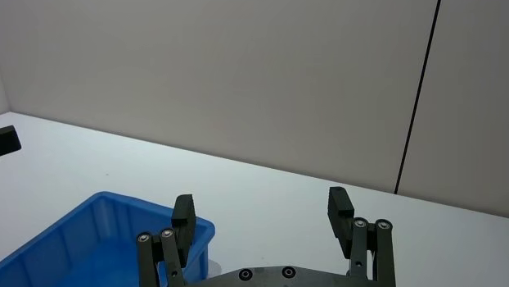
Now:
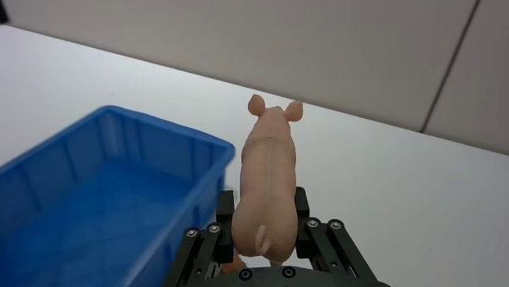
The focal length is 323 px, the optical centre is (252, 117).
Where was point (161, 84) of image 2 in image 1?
[152, 162]
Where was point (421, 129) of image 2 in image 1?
[395, 191]
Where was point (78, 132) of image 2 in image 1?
[74, 220]
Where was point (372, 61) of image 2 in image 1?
[341, 132]
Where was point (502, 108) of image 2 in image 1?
[461, 168]
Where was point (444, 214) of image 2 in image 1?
[416, 276]
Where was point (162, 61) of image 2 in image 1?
[153, 139]
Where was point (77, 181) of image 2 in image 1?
[71, 267]
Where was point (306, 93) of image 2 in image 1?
[286, 162]
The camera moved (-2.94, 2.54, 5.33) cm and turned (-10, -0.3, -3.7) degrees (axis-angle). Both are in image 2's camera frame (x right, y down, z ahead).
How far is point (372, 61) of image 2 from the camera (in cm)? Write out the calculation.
Match in image 1: (341, 132)
Lens distortion: small
Without the rotation = (341, 132) rotated by (10, 0.3, 3.7) degrees = (344, 81)
Shift in x = 344 − 372 = -28 px
Pixels from centre = 344 − 252 = 92 px
Depth = (focal length × move right − pixels from centre × move ahead) / shift = (323 × (-2.94) − 92 × 5.33) / (-28) = (-949.62 − 490.36) / (-28) = -1439.98 / (-28) = 51.4 cm
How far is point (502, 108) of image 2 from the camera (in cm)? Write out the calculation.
Match in image 1: (461, 168)
Lens distortion: small
Without the rotation = (461, 168) rotated by (10, 0.3, 3.7) degrees = (458, 125)
Shift in x = 458 − 502 = -44 px
Pixels from centre = 458 − 252 = 206 px
Depth = (focal length × move right − pixels from centre × move ahead) / shift = (323 × (-2.94) − 206 × 5.33) / (-44) = (-949.62 − 1097.98) / (-44) = -2047.6 / (-44) = 46.5 cm
